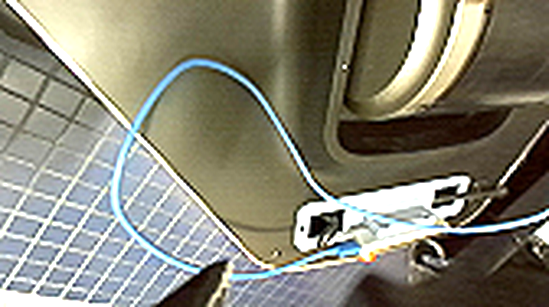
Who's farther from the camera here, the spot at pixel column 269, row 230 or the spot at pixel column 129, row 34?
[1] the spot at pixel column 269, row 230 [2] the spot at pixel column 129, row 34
1
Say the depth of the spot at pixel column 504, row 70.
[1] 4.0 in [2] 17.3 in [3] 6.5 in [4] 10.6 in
3
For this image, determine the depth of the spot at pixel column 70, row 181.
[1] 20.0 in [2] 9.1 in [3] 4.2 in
1
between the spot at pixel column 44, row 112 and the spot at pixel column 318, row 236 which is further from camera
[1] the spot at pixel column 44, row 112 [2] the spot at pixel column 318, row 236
1
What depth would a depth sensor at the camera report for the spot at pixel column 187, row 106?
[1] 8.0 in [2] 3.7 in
1
